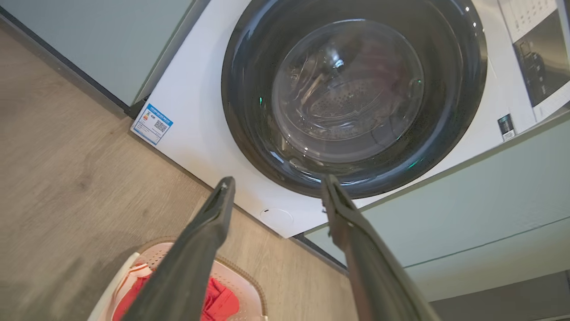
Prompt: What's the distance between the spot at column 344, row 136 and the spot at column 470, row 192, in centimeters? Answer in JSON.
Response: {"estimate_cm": 40.6}

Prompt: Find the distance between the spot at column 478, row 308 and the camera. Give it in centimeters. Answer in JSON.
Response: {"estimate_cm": 99.0}

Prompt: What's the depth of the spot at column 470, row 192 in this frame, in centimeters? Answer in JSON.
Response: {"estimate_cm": 58.4}

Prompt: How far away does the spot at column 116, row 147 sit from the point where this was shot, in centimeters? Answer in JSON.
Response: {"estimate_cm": 55.2}

